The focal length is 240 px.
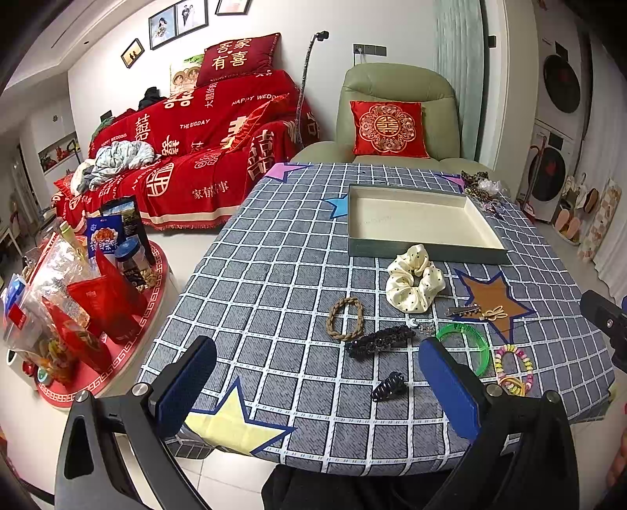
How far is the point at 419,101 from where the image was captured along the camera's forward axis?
1.117 meters

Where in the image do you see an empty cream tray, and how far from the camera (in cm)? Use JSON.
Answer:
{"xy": [486, 235], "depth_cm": 39.5}

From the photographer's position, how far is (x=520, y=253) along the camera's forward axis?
1.206 feet

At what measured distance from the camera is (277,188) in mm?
585

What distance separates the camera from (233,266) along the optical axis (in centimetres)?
37.2

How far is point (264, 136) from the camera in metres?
1.008

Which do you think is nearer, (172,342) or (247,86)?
(172,342)

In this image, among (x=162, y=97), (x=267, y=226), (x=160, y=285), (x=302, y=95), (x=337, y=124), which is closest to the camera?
(x=267, y=226)

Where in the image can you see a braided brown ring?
[345, 319]

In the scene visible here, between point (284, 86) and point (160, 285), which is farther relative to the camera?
point (284, 86)

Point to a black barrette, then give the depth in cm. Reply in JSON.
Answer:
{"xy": [379, 340], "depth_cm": 25.4}

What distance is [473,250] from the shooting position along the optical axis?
0.333m

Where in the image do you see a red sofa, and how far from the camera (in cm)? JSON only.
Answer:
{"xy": [195, 156], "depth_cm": 126.7}

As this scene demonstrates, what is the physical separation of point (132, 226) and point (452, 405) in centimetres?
84.7

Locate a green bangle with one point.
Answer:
[466,345]

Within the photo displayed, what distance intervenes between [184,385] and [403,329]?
24.7cm

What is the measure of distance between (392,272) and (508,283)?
0.218m

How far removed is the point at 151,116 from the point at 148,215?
1021 mm

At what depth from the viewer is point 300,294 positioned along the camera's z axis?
32.5cm

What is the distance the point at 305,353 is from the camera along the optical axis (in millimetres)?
260

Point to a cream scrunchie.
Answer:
(414,279)

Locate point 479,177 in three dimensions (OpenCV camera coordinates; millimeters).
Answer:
(481, -267, 555)

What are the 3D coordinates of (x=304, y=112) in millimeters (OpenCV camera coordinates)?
(-83, -1110, 1464)
